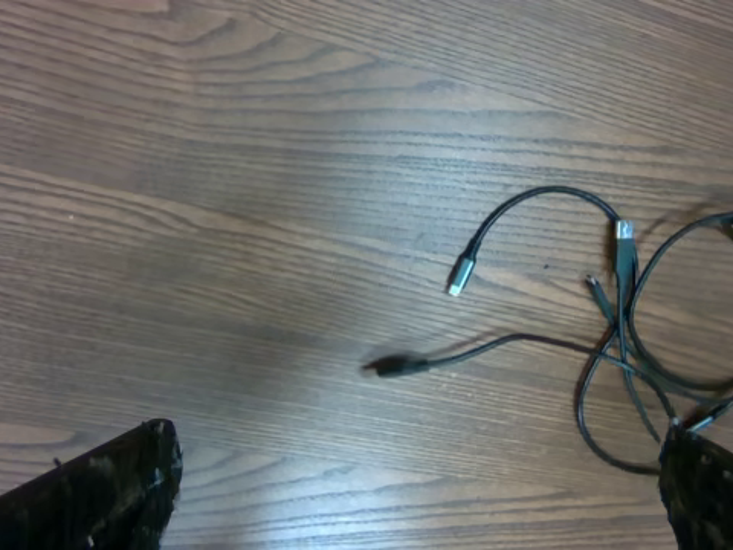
Moving straight along its axis, the tool tip reaches the level of the small thin connector seen at 463,268 after 250 mm.
Measured sideways from the fingers, the position of the small thin connector seen at 463,268 is 24 mm to the right.
